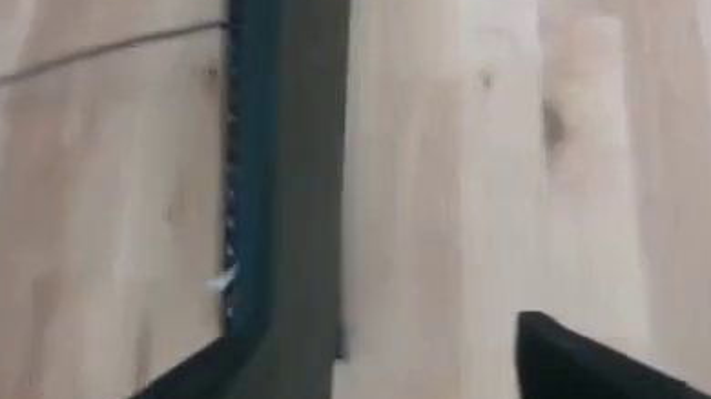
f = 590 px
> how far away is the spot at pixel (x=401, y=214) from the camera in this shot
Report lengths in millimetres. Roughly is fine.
The depth is 301 mm.
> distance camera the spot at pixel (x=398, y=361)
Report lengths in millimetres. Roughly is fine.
Close to 276 mm.
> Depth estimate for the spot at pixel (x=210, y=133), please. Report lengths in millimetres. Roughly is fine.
I'd estimate 320 mm.
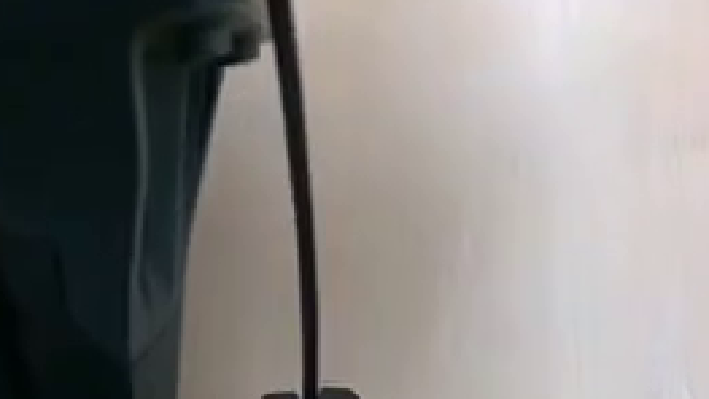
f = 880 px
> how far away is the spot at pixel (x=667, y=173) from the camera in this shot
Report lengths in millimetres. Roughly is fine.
The depth is 149 mm.
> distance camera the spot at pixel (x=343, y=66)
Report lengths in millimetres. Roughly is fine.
Close to 150 mm.
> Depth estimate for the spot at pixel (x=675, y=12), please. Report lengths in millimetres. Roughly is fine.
I'd estimate 165 mm.
